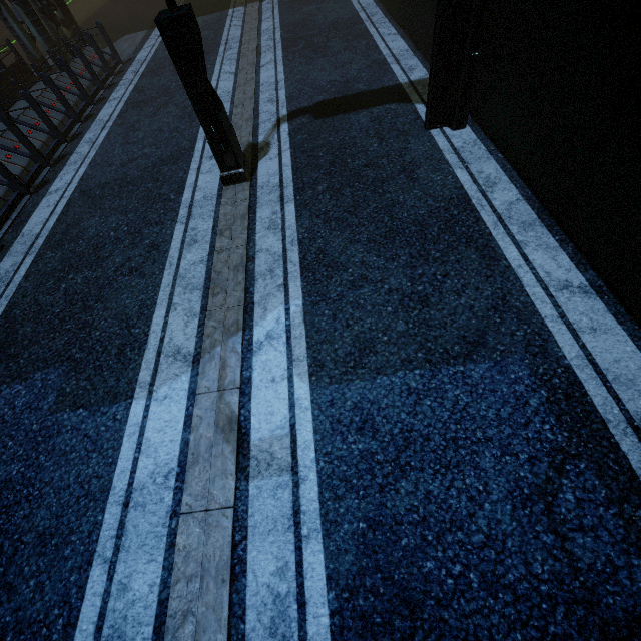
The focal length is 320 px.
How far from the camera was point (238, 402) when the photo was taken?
3742 mm

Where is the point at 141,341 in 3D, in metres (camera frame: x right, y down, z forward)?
(-2.51, 0.29, 4.51)

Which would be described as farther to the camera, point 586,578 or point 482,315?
point 482,315

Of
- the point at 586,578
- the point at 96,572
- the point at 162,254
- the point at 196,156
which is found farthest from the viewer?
the point at 196,156

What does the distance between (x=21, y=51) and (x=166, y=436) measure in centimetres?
3238

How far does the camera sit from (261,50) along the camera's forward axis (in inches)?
422

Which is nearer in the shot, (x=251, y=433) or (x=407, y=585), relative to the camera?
(x=407, y=585)

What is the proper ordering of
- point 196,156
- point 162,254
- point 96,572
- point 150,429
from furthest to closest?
point 196,156 → point 162,254 → point 150,429 → point 96,572

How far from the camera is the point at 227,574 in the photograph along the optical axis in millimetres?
2838

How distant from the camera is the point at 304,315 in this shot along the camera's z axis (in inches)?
169

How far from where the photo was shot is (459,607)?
2.50 meters

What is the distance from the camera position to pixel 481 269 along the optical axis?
4.27 m

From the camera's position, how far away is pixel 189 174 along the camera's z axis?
6.86 m

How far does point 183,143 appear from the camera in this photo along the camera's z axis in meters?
7.73

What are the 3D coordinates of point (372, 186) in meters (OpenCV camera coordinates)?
(0.91, -2.35, 5.63)

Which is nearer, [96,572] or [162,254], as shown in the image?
[96,572]

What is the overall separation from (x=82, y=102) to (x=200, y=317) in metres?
10.4

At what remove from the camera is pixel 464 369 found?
3555 millimetres

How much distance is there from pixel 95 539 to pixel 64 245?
5.34m

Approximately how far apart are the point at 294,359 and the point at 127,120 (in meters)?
9.51

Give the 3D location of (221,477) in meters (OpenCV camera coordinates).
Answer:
(-1.02, 1.62, 3.30)

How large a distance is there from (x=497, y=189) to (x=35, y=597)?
24.5 ft

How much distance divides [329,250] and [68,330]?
4.13 metres
